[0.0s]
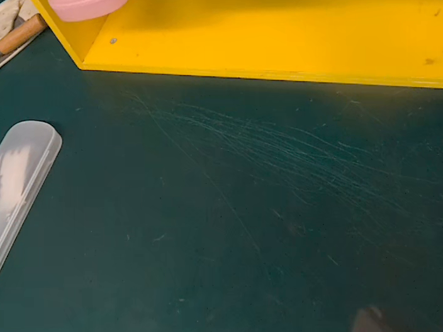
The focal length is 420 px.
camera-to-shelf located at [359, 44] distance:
42.8 centimeters.
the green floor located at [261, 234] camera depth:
36.8 centimeters.
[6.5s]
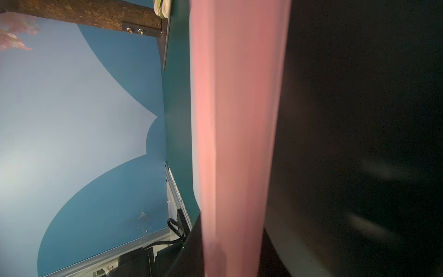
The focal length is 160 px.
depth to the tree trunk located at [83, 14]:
27.8 centimeters.
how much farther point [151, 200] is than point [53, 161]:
16.4 centimeters.
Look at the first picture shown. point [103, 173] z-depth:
43.6 centimeters.
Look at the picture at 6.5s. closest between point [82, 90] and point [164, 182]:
Point [82, 90].
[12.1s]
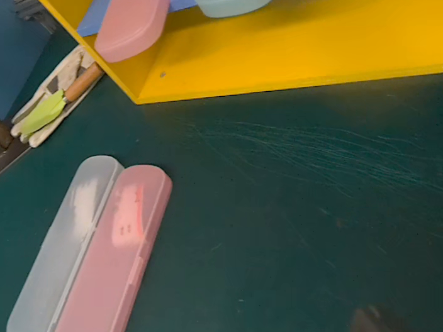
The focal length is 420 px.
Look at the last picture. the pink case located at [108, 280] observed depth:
44.3 centimeters.
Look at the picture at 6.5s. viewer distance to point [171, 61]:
33.4 centimeters.
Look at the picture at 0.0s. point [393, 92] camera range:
40.5 centimeters.
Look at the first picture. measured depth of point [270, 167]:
39.5 centimeters.
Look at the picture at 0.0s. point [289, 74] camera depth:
43.4 centimeters.
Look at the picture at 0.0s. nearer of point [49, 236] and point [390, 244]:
Point [390, 244].
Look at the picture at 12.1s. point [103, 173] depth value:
53.5 centimeters.
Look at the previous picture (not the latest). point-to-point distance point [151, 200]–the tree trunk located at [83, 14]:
54.3 centimeters.
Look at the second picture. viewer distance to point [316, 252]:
8.0 centimeters.
